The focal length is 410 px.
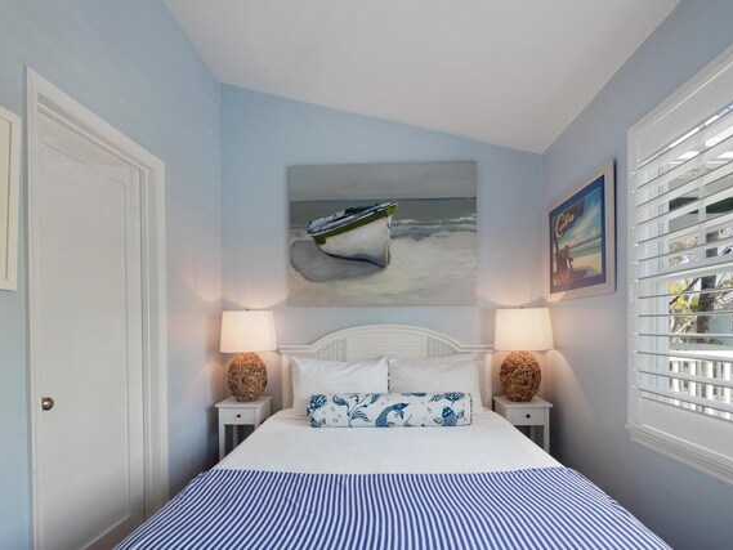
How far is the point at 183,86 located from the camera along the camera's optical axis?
8.09 feet

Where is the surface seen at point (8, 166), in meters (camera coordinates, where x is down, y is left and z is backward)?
(-0.33, 1.08, -1.24)

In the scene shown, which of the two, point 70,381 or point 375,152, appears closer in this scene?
point 70,381

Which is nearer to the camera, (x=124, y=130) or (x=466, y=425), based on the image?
(x=124, y=130)

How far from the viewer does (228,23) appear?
7.55ft

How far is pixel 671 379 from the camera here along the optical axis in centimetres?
168

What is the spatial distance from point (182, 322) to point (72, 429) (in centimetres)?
78

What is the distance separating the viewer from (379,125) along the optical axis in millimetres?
3021

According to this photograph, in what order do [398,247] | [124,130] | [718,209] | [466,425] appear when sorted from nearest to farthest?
[718,209] < [124,130] < [466,425] < [398,247]

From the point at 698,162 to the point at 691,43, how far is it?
18.1 inches

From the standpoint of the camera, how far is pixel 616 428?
2.02 metres

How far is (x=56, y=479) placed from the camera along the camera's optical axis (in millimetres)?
1652

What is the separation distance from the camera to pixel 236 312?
2761mm

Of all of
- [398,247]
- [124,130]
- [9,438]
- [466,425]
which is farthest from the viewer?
[398,247]

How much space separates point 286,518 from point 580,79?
2.38 m

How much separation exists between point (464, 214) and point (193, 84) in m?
1.98

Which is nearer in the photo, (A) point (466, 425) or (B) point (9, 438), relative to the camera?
(B) point (9, 438)

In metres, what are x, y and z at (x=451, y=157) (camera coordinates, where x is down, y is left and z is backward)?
(-0.85, -0.62, -3.00)

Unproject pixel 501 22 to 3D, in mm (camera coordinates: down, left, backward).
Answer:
(-1135, -608, -1857)

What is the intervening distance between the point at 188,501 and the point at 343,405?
107 cm

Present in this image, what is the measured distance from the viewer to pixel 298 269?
2.99 metres

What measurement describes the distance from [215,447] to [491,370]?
199 centimetres

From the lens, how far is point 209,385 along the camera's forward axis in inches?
109
